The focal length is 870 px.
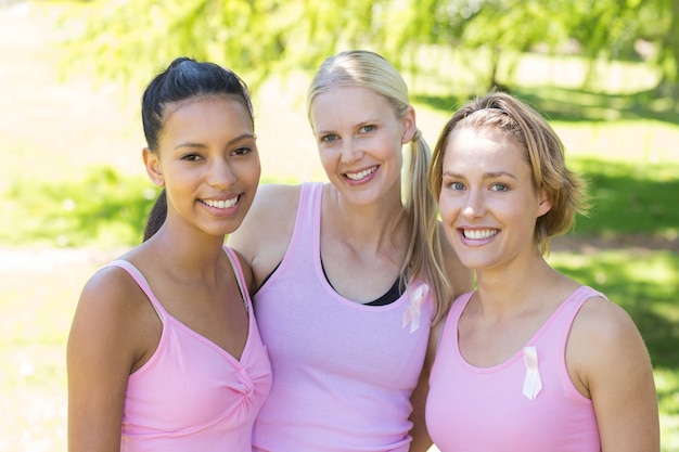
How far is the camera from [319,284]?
3125 mm

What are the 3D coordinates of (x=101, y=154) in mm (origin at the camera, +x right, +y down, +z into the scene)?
(-3690, -1110, 13531)

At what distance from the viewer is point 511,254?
2779mm

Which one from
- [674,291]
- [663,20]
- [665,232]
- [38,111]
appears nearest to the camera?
[663,20]

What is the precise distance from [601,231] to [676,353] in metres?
4.49

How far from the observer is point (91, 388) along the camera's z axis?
241cm

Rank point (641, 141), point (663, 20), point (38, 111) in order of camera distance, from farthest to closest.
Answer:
point (641, 141)
point (38, 111)
point (663, 20)

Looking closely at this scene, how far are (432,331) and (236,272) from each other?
2.42 ft

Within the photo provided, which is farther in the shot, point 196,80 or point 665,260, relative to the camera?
point 665,260

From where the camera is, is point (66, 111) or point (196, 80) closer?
point (196, 80)

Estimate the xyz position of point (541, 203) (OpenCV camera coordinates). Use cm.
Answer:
(66, -7, 285)

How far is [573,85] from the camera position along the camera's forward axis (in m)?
27.0

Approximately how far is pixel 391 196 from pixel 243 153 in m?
0.82

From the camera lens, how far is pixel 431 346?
3.15 metres

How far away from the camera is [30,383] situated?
6.16m

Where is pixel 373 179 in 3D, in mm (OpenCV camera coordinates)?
(125, -170, 3191)

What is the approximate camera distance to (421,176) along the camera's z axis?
343 centimetres

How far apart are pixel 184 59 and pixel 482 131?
1003 mm

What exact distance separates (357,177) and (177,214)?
726 mm

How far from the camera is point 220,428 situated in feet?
8.70

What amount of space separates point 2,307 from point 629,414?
6396mm

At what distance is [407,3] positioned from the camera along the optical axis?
255 inches

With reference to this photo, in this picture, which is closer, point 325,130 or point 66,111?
point 325,130
